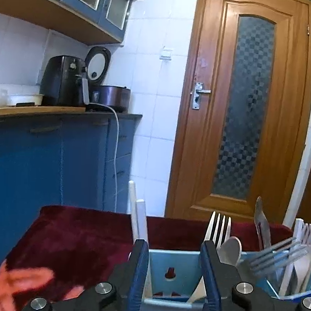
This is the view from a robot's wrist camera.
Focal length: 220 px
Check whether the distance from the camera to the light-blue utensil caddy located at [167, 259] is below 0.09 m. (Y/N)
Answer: N
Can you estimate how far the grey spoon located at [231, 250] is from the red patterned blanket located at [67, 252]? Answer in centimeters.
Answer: I'd say 26 cm.
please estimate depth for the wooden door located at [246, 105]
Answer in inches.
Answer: Somewhere near 52 in.
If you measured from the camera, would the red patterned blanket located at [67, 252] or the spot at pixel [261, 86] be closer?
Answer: That's the red patterned blanket located at [67, 252].
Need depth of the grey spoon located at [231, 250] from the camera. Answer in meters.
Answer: Somewhere near 0.15 m.
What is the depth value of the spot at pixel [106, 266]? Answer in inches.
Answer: It's 11 in away.
